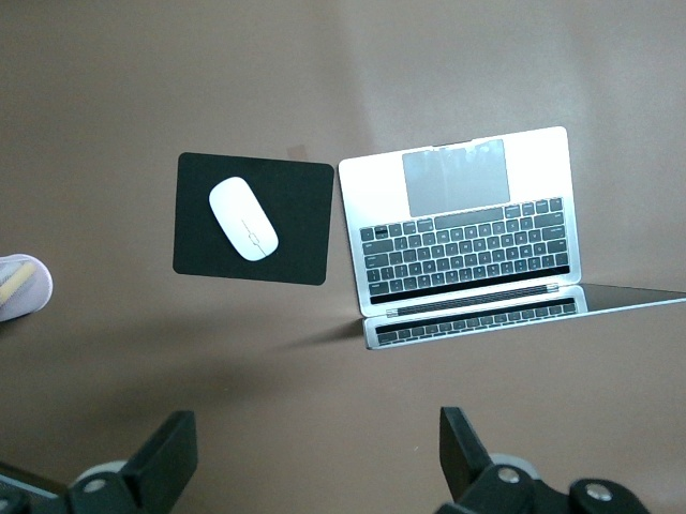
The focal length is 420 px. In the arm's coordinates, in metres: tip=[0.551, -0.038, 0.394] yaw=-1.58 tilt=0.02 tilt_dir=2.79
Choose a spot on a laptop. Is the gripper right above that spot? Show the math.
Laptop: at (463, 227)
Spot straight below the gripper: (340, 276)
Error right in the image ~ 0.163 m
Error up in the image ~ 0.064 m
Image right, in the arm's axes = (cos(yaw), sin(yaw)) = (cos(-1.58), sin(-1.58)) = (-0.009, -1.000)
Image up, in the arm's axes = (-sin(yaw), cos(yaw)) = (1.000, -0.009)
Move = error right * image right + error up * image up = 0.163 * (-0.009, -1.000) + 0.064 * (1.000, -0.009) = (0.063, -0.164) m
New position = tip + move = (0.551, -0.038) + (0.063, -0.164) = (0.614, -0.202) m
Distance to move = sqrt(0.063**2 + (-0.164)**2) = 0.176 m
Lined up (within 0.02 m)? 0.176 >= 0.02, so no
